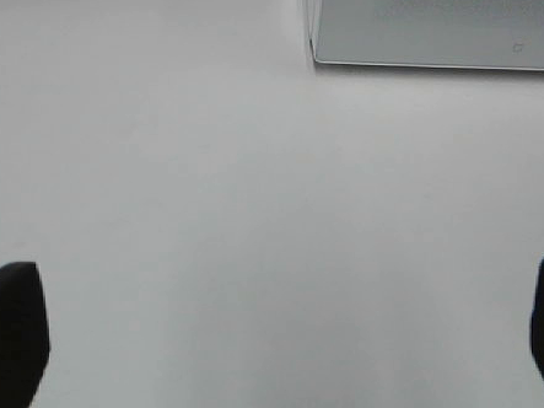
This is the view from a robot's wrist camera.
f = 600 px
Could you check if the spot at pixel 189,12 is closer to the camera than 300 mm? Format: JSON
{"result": false}
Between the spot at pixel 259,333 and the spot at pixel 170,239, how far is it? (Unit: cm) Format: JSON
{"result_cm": 8.8}
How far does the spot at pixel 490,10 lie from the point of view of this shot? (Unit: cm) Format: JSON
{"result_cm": 44.2}
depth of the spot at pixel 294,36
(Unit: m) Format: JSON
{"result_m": 0.535}
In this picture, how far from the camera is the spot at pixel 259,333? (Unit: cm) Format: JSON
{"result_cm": 36.7}
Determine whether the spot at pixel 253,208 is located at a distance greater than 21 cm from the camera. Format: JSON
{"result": true}
